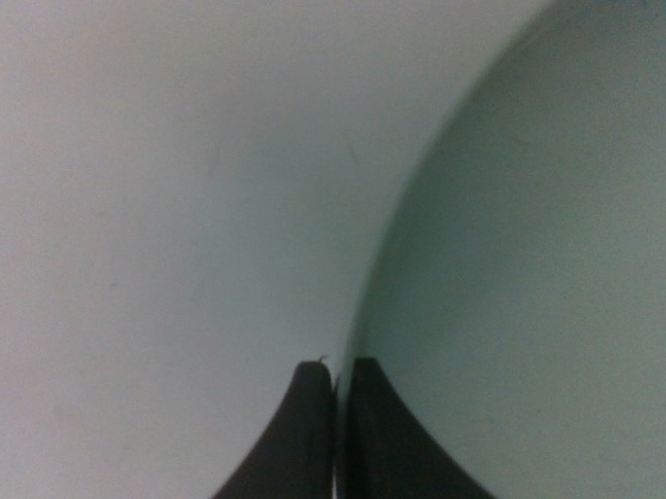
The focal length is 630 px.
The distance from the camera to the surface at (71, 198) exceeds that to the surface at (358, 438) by 6.8 cm.
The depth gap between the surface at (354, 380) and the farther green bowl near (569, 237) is 4.4 cm.
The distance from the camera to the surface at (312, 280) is 17.4 cm.
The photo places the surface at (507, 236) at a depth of 14.8 cm.
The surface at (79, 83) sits 15.9 cm from the camera.
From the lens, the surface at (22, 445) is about 16.2 cm away.
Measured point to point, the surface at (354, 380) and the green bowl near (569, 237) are 7.3 cm apart.
